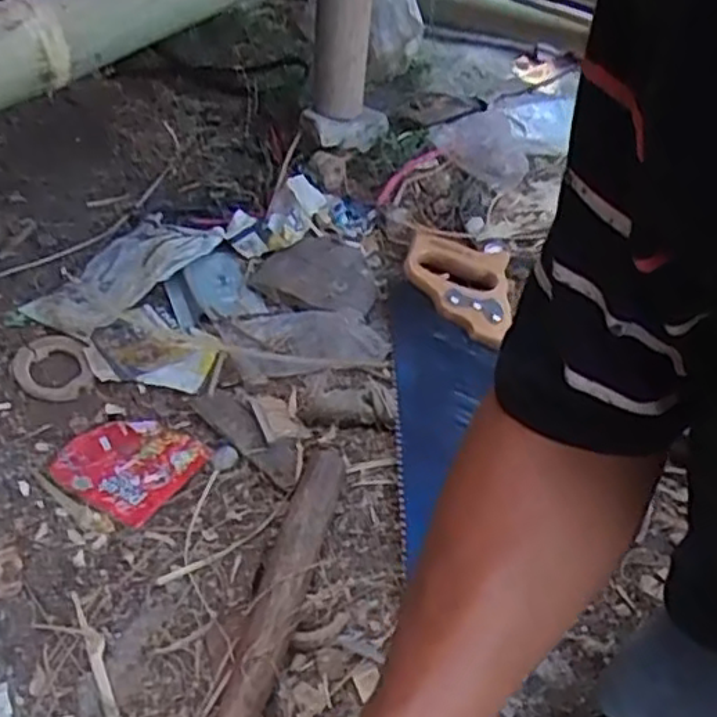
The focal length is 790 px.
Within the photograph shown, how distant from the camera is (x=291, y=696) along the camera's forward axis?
0.523 m

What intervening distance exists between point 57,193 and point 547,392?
770mm

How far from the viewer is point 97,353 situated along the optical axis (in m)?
0.749

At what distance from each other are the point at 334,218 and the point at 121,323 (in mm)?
323

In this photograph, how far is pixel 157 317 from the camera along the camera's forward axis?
0.796m

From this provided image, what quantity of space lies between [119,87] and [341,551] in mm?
741

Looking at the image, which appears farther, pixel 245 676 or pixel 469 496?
pixel 245 676

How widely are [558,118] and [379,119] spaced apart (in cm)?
32.7

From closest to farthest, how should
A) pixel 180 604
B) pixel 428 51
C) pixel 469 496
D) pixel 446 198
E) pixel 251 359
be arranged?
pixel 469 496
pixel 180 604
pixel 251 359
pixel 446 198
pixel 428 51

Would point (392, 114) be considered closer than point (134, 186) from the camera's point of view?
No

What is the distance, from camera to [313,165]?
1036 mm

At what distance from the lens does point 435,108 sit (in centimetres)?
118.3

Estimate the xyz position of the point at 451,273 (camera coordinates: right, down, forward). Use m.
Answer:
(0.106, -0.096, 0.896)

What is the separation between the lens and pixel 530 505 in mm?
342

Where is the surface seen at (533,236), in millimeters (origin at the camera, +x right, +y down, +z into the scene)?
(215, -151, 975)

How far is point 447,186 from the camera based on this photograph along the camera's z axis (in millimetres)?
1066

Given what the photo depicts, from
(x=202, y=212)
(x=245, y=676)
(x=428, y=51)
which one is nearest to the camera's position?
(x=245, y=676)

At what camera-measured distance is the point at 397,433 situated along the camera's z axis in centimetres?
70.4

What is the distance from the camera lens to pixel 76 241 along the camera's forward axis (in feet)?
2.867

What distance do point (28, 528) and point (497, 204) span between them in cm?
68.2

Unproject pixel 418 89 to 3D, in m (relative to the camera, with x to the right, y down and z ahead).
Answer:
(0.093, -0.418, 1.231)

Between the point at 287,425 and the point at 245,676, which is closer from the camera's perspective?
the point at 245,676

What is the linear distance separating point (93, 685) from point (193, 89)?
822 mm
